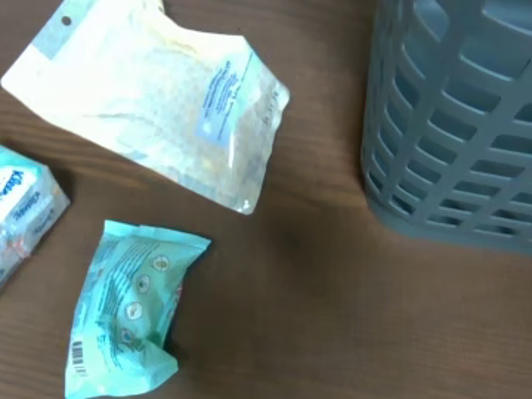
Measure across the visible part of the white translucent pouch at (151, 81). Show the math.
Real span: about 21.7 cm
Edge pixels: (42, 29), (273, 139)
Apparent span = sqrt((273 - 42)^2 + (139 - 29)^2) = 256 px
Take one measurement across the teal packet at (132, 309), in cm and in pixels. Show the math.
Real span: about 11.5 cm
Edge pixels: (111, 395), (154, 227)
Apparent span = sqrt((154 - 111)^2 + (395 - 227)^2) = 173 px
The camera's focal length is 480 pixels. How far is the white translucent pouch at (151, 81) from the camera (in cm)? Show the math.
Distance from the camera = focal length * real span / apparent span = 480 * 21.7 / 256 = 40.7 cm
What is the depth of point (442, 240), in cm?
34.9
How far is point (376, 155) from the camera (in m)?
0.305
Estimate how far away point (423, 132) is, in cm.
24.3
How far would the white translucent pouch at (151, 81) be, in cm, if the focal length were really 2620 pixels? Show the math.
Distance from the camera = focal length * real span / apparent span = 2620 * 21.7 / 256 = 222.1 cm
